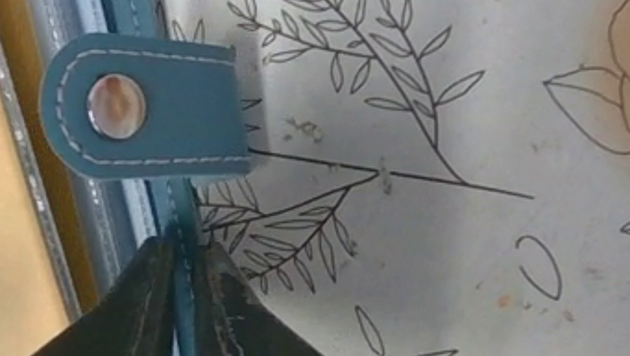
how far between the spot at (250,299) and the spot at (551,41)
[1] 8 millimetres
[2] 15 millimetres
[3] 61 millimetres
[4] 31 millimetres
3
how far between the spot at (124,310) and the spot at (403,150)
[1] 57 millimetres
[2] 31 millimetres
1
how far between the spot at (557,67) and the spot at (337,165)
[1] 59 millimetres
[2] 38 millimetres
2
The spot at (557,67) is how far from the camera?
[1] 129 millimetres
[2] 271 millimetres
1
